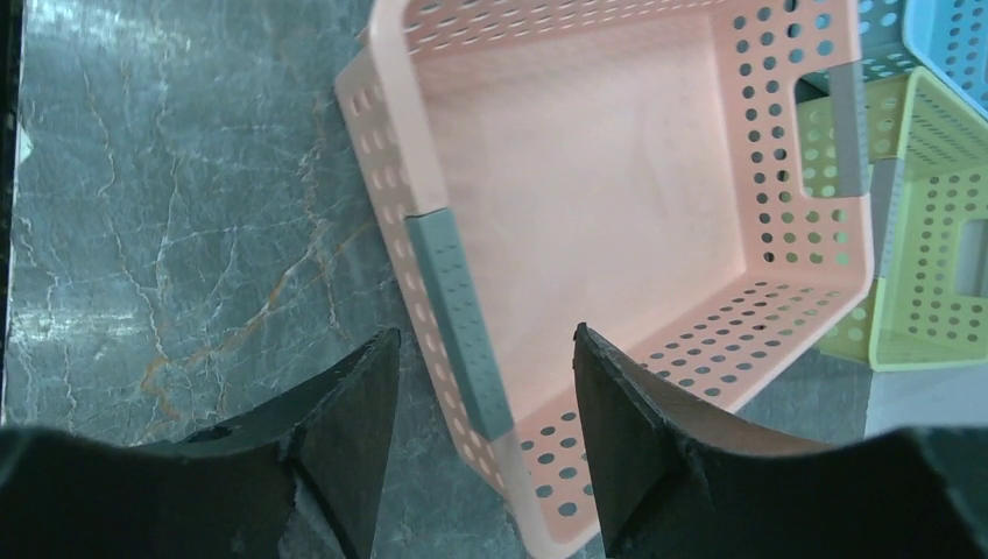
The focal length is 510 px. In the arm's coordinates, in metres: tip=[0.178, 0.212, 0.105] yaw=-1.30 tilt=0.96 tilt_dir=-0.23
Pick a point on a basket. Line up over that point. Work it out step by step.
Basket: at (574, 134)
Spot straight below the gripper: (465, 331)
Offset right in the picture ~ 0.121 m
Offset up in the picture ~ 0.088 m
Picture right, in the arm's axes = (cos(yaw), sin(yaw)) = (cos(-1.30), sin(-1.30)) = (0.267, -0.964)
Picture up, in the arm's axes = (-sin(yaw), cos(yaw)) = (0.964, 0.267)
Move = offset right * picture right + offset up * picture up = 0.121 * (0.267, -0.964) + 0.088 * (0.964, 0.267) = (0.117, -0.093) m
Goal = tip + move = (0.178, 0.212) + (0.117, -0.093) = (0.295, 0.119) m
Length of the move = sqrt(0.117**2 + (-0.093)**2) = 0.149 m
Already lined up (within 0.02 m)? 0.149 >= 0.02, so no
